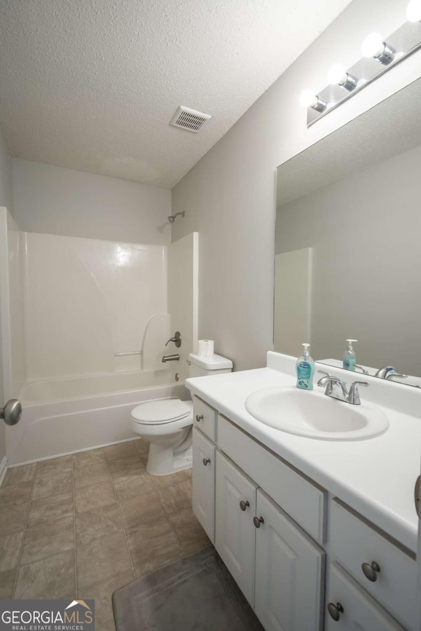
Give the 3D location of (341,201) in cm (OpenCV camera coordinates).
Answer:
(56, -49, 114)

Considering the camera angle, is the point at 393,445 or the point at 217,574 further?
the point at 217,574

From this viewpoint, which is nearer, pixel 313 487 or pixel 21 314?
pixel 313 487

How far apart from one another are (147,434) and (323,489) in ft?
4.49

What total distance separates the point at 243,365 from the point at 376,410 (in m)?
0.97

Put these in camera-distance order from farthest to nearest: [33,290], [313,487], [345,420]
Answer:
1. [33,290]
2. [345,420]
3. [313,487]

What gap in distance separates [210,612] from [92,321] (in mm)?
2376

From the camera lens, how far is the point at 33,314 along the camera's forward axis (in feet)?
8.13

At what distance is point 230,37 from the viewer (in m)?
1.25

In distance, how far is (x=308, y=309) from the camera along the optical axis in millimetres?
1307

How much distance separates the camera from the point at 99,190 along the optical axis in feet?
8.86

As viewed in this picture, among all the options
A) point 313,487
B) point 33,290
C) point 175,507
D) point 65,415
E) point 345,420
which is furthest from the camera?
point 33,290

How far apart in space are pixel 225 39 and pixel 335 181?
0.87 meters

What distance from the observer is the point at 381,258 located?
39.1 inches

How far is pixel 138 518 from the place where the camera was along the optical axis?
149 centimetres

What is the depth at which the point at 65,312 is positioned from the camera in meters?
2.62

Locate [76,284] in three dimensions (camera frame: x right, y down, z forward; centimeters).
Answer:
(-134, -31, 266)

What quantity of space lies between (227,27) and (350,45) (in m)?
0.55

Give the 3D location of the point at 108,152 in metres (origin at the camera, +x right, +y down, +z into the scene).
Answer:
(-0.86, -1.38, 2.25)

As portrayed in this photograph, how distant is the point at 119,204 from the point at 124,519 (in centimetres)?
271

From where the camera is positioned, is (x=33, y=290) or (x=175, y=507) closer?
(x=175, y=507)

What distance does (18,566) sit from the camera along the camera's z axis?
1.20 metres

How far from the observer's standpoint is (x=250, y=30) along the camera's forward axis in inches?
47.7
